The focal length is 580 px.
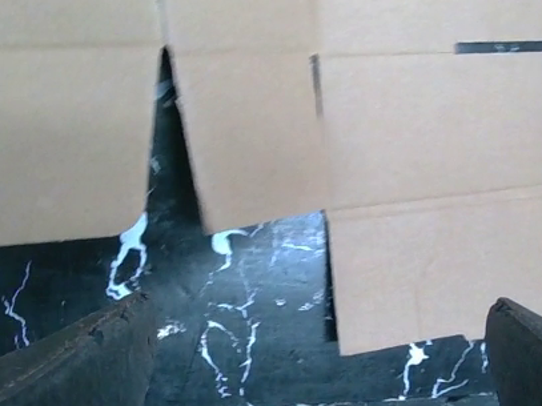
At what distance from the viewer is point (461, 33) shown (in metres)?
0.23

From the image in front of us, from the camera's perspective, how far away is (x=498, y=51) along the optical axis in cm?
23.9

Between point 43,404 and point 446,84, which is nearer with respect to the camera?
point 43,404

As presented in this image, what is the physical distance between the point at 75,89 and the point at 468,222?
16.6 centimetres

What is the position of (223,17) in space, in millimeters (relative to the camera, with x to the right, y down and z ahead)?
(-16, -63, 205)

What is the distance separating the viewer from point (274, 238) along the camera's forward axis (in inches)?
9.18

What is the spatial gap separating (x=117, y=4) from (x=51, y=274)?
0.10 m

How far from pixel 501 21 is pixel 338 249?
0.12 metres

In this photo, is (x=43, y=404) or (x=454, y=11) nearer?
(x=43, y=404)

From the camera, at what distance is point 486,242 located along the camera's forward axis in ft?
0.83

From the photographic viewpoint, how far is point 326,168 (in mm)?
229

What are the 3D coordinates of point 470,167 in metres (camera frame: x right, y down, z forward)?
(0.088, -0.016, 0.246)

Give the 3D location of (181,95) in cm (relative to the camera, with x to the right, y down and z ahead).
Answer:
(-3.0, -3.6, 20.3)

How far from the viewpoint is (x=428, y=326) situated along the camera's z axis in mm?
248

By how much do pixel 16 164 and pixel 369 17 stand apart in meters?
0.14

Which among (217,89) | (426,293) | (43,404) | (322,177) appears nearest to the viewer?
(43,404)

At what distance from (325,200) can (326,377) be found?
8.2 centimetres

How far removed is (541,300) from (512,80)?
0.340 ft

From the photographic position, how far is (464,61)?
9.29 inches

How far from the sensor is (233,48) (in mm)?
207

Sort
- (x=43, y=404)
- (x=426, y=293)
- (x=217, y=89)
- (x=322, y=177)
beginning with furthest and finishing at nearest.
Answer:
(x=426, y=293)
(x=322, y=177)
(x=217, y=89)
(x=43, y=404)

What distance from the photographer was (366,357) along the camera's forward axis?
10.07 inches

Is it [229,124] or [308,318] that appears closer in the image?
[229,124]
